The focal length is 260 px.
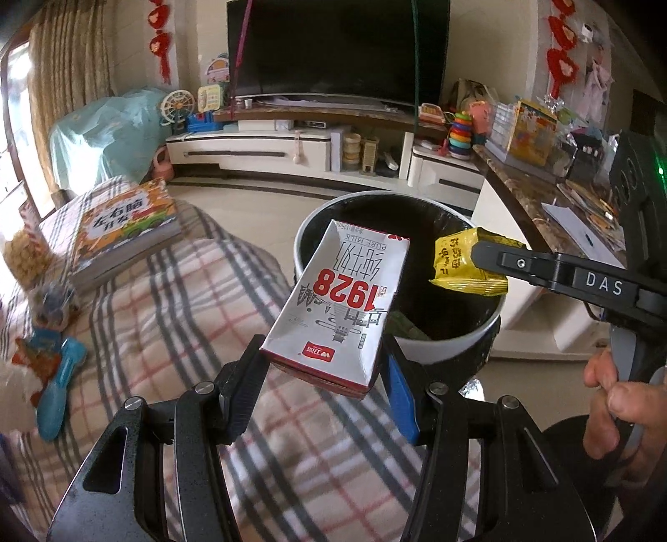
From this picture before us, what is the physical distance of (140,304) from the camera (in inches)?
7.45

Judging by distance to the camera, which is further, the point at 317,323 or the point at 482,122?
the point at 482,122

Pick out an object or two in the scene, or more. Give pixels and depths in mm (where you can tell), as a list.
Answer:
- book (125, 234): 238 mm
- marble-topped table (542, 196)
- plaid-covered sofa (166, 334): 170 mm
- wrapper (454, 261): 163 mm
- trash bin (450, 346): 154 mm
- TV cabinet (292, 150): 1228 mm

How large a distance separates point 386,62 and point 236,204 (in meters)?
1.072

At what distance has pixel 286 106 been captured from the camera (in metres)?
1.166

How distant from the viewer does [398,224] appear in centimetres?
30.5

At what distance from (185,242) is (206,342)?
0.420ft

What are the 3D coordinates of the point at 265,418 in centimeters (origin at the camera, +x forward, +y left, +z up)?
(14.2, 3.5, -9.1)

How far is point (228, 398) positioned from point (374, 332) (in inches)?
2.51

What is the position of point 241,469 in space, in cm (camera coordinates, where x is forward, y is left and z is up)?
(11.2, 4.6, -11.3)

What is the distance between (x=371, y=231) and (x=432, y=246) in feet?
0.657

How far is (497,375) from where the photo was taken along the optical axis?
1.897ft

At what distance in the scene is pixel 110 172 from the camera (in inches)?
41.69

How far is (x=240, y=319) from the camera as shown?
17.1cm

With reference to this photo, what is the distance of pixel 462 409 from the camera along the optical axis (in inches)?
2.46

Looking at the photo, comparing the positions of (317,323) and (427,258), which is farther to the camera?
(427,258)

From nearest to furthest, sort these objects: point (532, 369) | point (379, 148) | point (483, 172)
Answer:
point (532, 369) < point (483, 172) < point (379, 148)

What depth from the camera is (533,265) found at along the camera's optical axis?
10.5 centimetres
